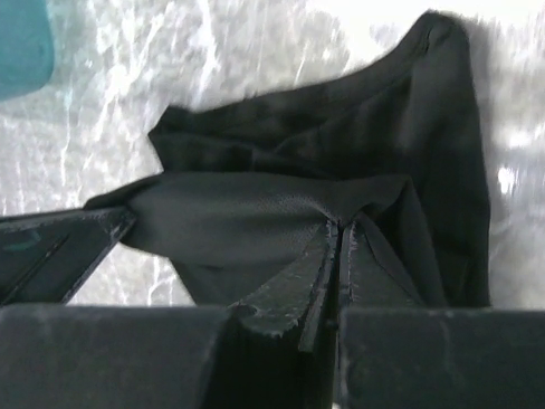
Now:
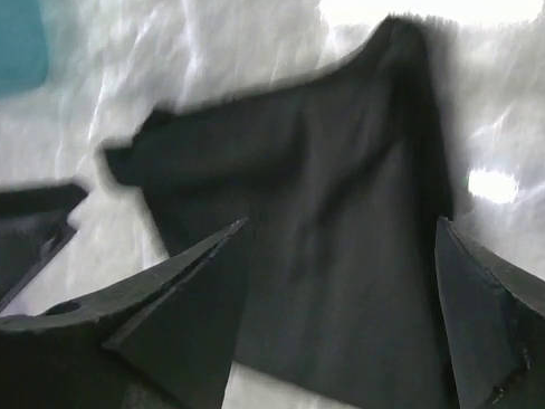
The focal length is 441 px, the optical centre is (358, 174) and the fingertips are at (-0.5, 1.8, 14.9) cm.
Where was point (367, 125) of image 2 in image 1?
[401, 130]
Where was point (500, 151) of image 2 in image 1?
[542, 158]
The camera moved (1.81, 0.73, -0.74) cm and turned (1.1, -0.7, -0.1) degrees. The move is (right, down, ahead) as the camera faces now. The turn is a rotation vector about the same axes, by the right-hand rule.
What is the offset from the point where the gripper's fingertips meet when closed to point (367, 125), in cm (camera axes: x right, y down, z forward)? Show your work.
In image 1: (401, 130)
Lens distortion: small
Corrected for the turn = (401, 130) rotated by (-1.1, 0.7, 0.1) degrees = (406, 139)
Disparity in x = 406 - 367 = 39 px
Pixels from centre = 406 - 358 = 48 px
Depth = (focal length * move right - pixels from centre * move ahead) / disparity = (441 * 1.81 - 48 * (-0.74)) / 39 = (798.21 - (-35.52)) / 39 = 833.73 / 39 = 21.4 cm
Right of the camera = (x - centre x) * depth / focal length = (367 - 358) * 21.4 / 441 = 0.4 cm
Down from the camera = (y - centre y) * depth / focal length = (125 - 174) * 21.4 / 441 = -2.4 cm
From the fingertips = (right, down, depth) - fingertips = (0.4, -2.4, 21.4) - (-0.5, 1.8, 14.9) = (0.9, -4.2, 6.5) cm
Between the fingers? no
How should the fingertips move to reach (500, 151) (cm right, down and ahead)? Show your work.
In image 1: (542, 158)
Lens distortion: small
Corrected for the turn = (542, 158) rotated by (-1.1, 0.7, 0.1) degrees = (548, 167)
Disparity in x = 548 - 500 = 48 px
Pixels from centre = 548 - 358 = 190 px
Depth = (focal length * move right - pixels from centre * move ahead) / disparity = (441 * 1.81 - 190 * (-0.74)) / 48 = (798.21 - (-140.6)) / 48 = 938.81 / 48 = 19.6 cm
Right of the camera = (x - centre x) * depth / focal length = (500 - 358) * 19.6 / 441 = 6.3 cm
Down from the camera = (y - centre y) * depth / focal length = (151 - 174) * 19.6 / 441 = -1.0 cm
From the fingertips = (right, down, depth) - fingertips = (6.3, -1.0, 19.6) - (-0.5, 1.8, 14.9) = (6.8, -2.8, 4.7) cm
Between the fingers? no
